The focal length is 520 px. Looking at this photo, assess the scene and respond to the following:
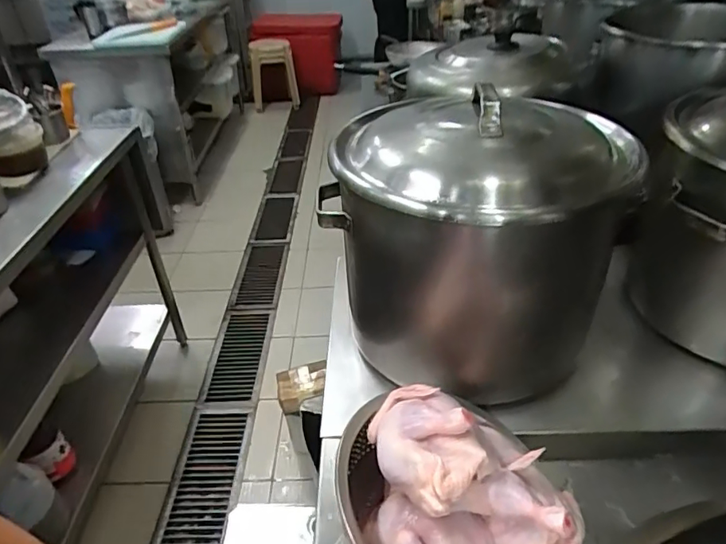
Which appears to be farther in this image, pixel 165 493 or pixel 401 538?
pixel 165 493

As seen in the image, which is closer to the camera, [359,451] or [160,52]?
[359,451]

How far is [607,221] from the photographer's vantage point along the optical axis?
62.2 cm

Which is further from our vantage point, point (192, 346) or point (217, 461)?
point (192, 346)

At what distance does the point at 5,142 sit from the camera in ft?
3.820

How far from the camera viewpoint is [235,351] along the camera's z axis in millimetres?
2003

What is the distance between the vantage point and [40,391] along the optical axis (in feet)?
5.111

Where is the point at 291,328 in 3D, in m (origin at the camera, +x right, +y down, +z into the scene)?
(-0.285, 0.225, 2.090)

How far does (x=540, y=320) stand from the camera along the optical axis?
0.722 m

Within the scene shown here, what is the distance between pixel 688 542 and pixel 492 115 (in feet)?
1.613

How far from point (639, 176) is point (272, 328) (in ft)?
5.595

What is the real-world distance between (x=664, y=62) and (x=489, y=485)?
796mm

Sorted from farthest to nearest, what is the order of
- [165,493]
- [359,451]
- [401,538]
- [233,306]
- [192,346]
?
[233,306] > [192,346] > [165,493] > [359,451] > [401,538]

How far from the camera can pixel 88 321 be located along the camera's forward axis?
5.300 ft

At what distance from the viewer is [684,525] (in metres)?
0.546

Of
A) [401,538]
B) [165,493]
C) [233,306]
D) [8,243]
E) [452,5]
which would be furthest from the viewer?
[452,5]

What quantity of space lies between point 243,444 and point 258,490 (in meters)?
0.167

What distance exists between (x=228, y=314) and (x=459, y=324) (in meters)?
1.571

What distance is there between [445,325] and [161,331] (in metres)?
1.330

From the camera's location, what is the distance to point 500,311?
72.9 centimetres

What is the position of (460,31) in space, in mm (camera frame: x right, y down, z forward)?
(450, -1112, 2409)

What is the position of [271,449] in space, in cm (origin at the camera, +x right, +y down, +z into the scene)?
(-29.0, 56.2, 164.8)

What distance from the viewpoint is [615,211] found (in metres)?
0.607
